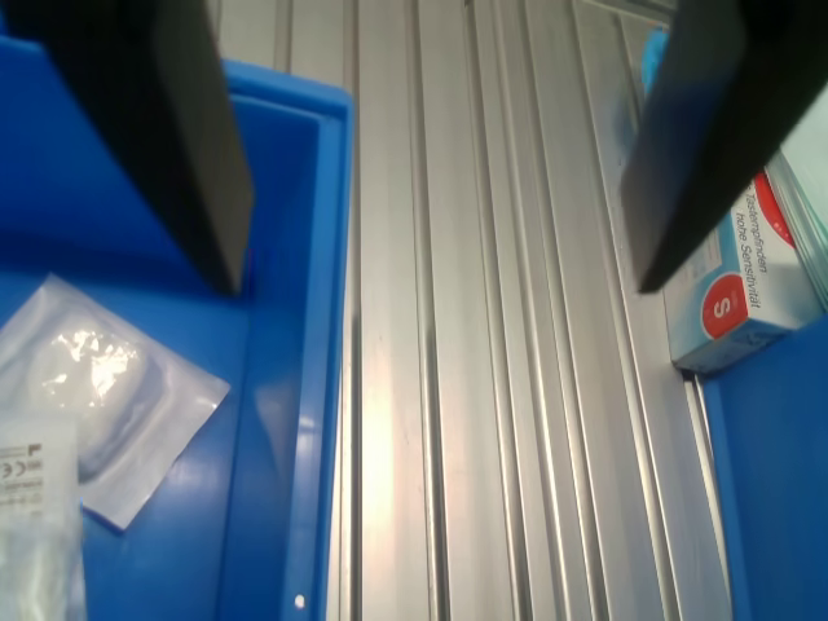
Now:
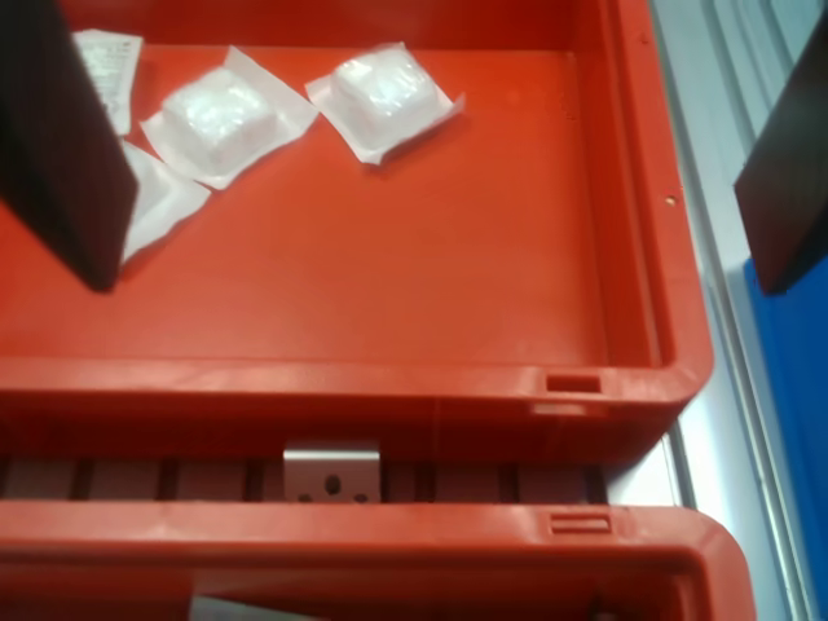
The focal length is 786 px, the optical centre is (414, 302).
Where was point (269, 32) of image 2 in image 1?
out of view
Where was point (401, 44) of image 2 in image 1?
out of view
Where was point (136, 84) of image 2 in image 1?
out of view
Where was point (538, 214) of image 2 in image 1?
out of view
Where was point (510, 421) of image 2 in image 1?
out of view
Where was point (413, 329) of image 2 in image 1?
out of view
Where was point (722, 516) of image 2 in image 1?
out of view
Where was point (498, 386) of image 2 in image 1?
out of view
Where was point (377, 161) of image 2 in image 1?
out of view
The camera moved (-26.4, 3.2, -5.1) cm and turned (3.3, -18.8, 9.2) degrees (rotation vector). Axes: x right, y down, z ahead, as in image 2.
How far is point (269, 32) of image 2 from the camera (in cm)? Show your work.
Match in image 1: out of view, so can't triangulate
Estimated depth: about 50.1 cm
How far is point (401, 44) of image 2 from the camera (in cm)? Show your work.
Match in image 1: out of view, so can't triangulate
Estimated depth: about 50.2 cm
